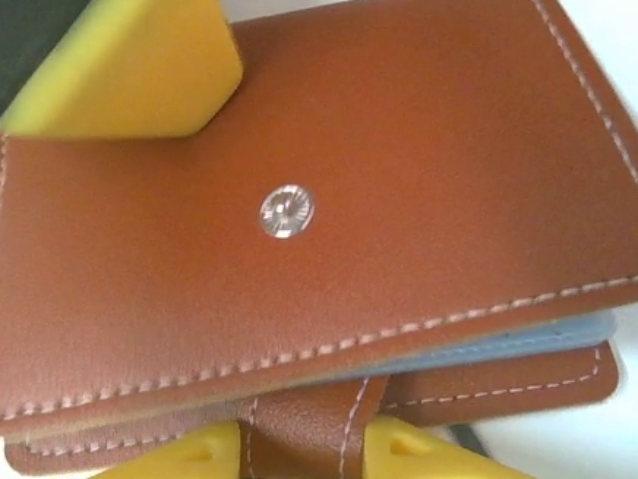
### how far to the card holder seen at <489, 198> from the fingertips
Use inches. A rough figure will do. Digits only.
2

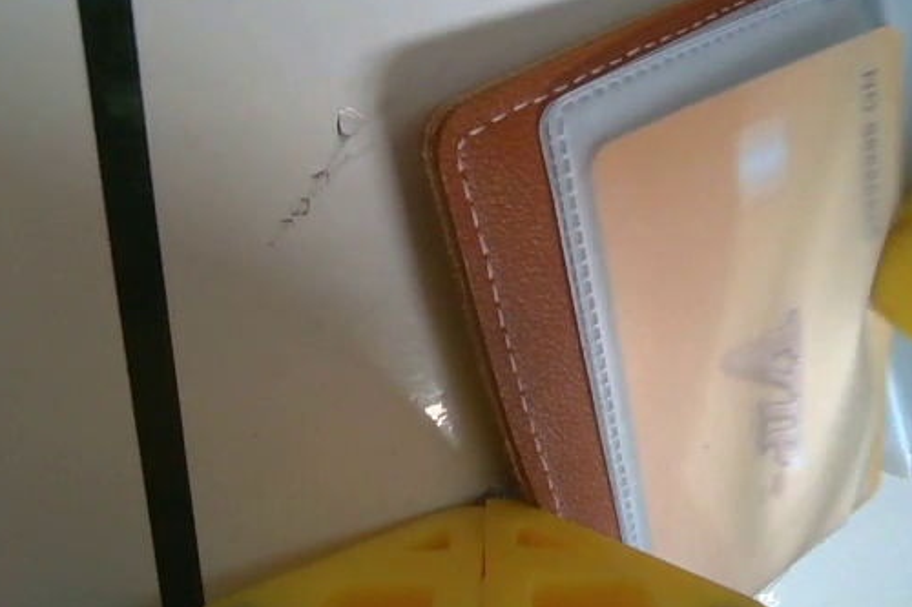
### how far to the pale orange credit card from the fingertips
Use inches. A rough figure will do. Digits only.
2

